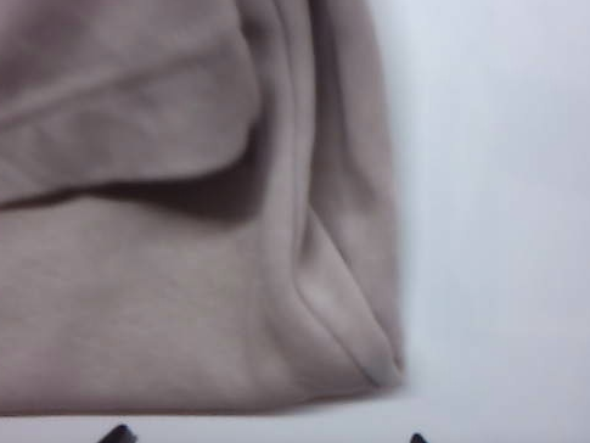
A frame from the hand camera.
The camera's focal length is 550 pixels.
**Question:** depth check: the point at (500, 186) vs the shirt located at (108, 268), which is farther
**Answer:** the shirt located at (108, 268)

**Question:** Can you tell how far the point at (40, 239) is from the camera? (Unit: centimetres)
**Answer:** 16.5 centimetres

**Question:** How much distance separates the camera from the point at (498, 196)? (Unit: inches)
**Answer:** 4.8 inches

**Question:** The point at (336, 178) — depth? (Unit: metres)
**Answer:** 0.133 metres

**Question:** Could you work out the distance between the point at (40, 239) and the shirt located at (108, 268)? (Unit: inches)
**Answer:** 1.0 inches

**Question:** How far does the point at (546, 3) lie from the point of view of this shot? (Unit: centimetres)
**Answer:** 11.7 centimetres

